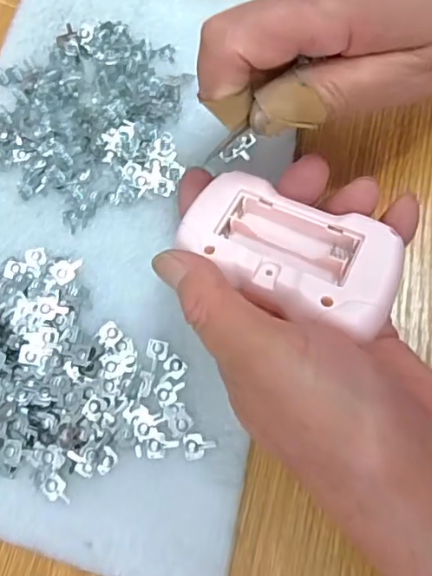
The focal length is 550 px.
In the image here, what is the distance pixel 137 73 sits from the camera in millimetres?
296

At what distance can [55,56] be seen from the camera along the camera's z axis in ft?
0.996

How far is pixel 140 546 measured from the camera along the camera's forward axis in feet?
0.801

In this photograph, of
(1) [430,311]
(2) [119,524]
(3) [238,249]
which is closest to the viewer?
(3) [238,249]

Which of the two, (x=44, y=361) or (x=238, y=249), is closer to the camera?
(x=238, y=249)

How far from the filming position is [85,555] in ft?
0.802

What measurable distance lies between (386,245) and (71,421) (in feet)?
0.502

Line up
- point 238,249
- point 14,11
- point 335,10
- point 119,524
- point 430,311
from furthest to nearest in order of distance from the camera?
1. point 14,11
2. point 430,311
3. point 119,524
4. point 238,249
5. point 335,10

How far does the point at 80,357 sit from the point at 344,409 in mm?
129

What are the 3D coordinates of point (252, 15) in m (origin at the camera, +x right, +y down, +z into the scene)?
(0.013, -0.094, 0.179)

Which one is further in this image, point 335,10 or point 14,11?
point 14,11

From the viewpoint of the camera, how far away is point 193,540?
244 mm

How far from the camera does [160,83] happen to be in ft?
0.971

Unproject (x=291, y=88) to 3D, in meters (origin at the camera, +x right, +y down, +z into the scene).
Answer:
(0.027, -0.074, 0.196)

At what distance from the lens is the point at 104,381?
25.7 cm

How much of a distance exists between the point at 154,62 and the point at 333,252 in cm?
15.9

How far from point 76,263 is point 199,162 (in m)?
0.083

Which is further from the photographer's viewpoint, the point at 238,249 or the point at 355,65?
the point at 238,249

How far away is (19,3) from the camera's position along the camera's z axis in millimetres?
324

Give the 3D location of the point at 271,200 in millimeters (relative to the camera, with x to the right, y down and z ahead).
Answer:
(23, -37, 232)

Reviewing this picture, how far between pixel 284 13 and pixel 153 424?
177mm

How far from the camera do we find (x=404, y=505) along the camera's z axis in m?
0.180

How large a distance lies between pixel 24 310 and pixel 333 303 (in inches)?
5.73
